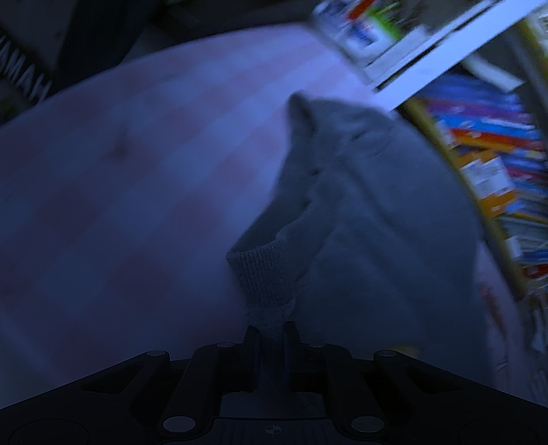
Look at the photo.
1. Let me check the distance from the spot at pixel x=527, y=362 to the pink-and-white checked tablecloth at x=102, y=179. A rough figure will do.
roughly 37 inches
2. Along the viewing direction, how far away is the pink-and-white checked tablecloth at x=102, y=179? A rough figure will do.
Close to 6 inches.
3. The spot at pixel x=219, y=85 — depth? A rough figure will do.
I'd estimate 10 inches.
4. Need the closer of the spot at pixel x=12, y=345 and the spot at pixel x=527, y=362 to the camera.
Should be the spot at pixel x=12, y=345.
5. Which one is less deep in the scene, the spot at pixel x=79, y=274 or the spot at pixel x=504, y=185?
The spot at pixel x=79, y=274 is nearer the lens.
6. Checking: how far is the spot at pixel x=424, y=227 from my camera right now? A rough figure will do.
Maybe 10 inches.
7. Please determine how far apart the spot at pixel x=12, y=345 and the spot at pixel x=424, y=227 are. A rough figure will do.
Approximately 12 inches.
